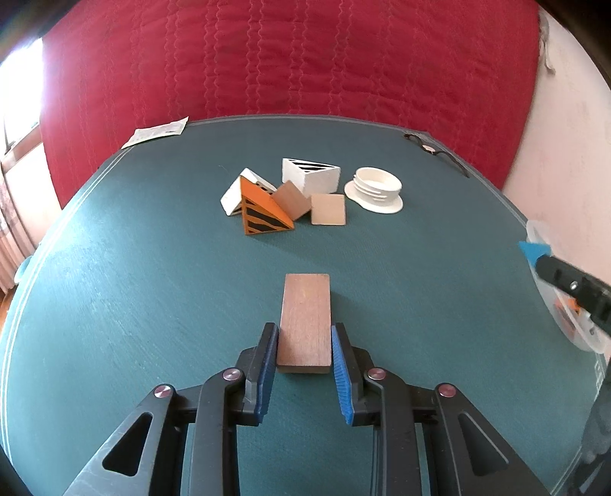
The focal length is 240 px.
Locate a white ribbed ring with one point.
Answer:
(377, 188)

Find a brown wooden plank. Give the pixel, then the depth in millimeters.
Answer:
(305, 321), 120 millimeters

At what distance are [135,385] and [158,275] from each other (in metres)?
0.083

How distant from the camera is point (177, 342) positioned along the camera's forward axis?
12.0 centimetres

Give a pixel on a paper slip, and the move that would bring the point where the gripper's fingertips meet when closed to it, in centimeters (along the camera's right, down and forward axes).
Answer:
(155, 131), offset (-32.6, -33.0, 23.6)

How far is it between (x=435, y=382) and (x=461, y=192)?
305mm

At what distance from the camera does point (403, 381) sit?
0.070 meters

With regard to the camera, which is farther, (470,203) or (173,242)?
(470,203)

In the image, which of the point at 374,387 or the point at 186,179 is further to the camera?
the point at 186,179

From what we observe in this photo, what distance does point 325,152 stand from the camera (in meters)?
0.316

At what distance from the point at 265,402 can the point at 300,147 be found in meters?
0.337

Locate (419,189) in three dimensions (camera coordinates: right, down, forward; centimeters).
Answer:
(14.8, -10.5, 27.4)

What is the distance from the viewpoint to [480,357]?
0.415 ft

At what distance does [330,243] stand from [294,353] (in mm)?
102

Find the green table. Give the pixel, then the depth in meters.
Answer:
(115, 305), 0.127 meters

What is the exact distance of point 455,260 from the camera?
0.623ft

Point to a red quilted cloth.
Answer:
(285, 56)

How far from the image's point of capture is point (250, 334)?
0.428ft

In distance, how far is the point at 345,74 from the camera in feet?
1.371

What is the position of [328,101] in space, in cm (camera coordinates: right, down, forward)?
(5.3, -40.6, 46.7)

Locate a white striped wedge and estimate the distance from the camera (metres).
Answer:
(312, 175), 0.205 metres

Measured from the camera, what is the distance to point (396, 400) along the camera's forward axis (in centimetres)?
6.2

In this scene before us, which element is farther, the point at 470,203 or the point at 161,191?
the point at 470,203
